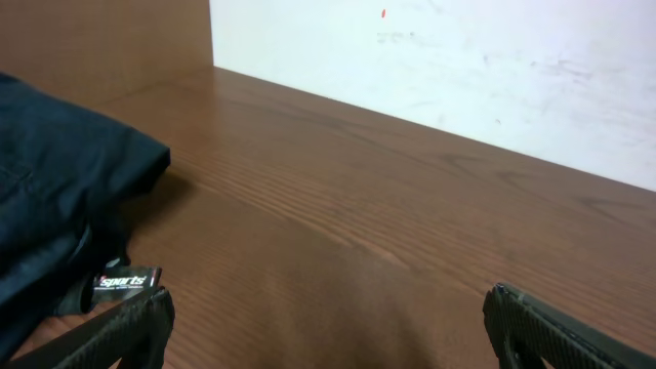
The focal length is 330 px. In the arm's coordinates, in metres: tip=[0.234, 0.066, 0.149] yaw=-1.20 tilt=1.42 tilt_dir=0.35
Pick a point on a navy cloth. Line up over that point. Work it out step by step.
Navy cloth: at (80, 162)
Going straight down, the gripper lands: below the image
Offset right in the image: about -0.188 m
Offset up in the image: about 0.162 m
Image right, in the arm's axes = (cos(yaw), sin(yaw)) = (cos(-1.20), sin(-1.20)) = (0.362, -0.932)
Image up, in the arm's axes = (-sin(yaw), cos(yaw)) = (0.932, 0.362)
Move = offset right * image right + offset up * image up = -0.188 * (0.362, -0.932) + 0.162 * (0.932, 0.362) = (0.083, 0.234) m
Target = tip + move = (0.234, 0.066) + (0.083, 0.234) = (0.317, 0.300) m
Distance to move = sqrt(0.083^2 + 0.234^2) = 0.248 m
Lined up already (within 0.02 m)? 0.248 >= 0.02, so no
